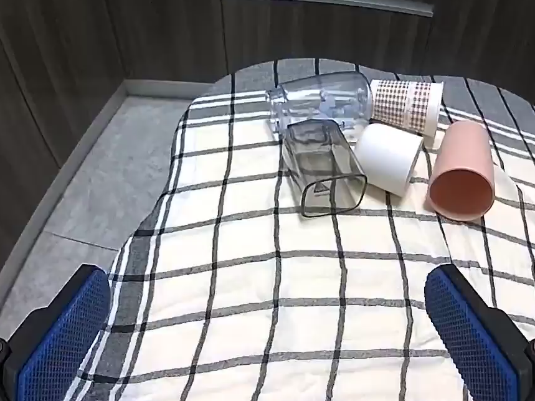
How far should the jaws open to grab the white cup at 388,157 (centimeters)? 6.5 cm
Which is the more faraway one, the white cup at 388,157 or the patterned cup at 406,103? the patterned cup
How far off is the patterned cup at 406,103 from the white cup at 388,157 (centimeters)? 10.6 cm
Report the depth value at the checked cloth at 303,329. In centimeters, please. 30.4 cm
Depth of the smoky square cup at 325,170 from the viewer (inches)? 14.3 in
